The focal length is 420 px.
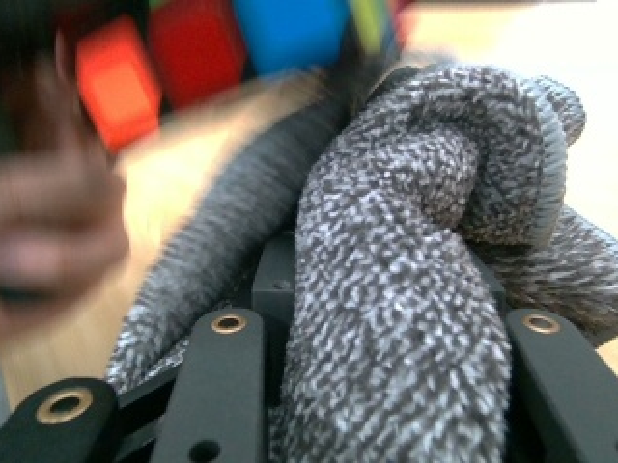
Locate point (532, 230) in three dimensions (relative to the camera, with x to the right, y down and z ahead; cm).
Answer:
(5.3, 0.0, 9.7)

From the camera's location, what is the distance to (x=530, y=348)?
67 mm

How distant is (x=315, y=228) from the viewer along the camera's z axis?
0.080 meters

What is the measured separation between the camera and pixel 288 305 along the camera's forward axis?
79 mm

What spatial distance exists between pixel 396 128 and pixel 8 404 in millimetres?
253

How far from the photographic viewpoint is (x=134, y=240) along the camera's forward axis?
1.035ft

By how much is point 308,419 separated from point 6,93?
13.1 centimetres

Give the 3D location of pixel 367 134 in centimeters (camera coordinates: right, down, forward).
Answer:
(1.3, -2.1, 9.0)

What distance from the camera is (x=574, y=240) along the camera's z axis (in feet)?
0.338

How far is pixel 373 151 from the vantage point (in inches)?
3.46

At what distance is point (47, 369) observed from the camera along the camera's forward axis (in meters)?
0.239

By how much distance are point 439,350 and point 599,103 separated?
12.30 inches

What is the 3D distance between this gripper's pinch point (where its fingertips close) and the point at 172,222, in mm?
237

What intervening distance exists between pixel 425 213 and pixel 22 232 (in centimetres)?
11.9

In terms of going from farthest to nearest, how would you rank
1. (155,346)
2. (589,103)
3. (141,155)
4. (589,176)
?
(141,155) > (589,103) > (589,176) > (155,346)

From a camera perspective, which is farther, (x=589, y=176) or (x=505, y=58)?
(x=505, y=58)

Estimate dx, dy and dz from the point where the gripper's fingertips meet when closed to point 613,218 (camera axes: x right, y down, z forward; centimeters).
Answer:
(14.3, -1.3, 9.7)

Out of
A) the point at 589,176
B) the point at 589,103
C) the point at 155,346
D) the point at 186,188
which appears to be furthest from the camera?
the point at 186,188

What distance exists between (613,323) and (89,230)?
0.154m

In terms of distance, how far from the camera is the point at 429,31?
482 millimetres

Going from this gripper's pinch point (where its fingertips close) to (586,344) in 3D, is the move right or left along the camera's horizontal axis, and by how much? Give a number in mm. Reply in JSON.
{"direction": "right", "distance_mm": 33}

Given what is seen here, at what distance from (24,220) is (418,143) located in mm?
116

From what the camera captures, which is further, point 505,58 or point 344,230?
point 505,58

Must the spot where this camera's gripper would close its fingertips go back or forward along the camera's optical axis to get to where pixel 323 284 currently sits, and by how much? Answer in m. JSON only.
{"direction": "back", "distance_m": 0.040}

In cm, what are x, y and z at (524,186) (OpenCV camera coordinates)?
(4.9, -1.0, 9.3)

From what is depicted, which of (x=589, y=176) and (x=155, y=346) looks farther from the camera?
(x=589, y=176)

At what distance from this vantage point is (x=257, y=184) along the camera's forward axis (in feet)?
0.340
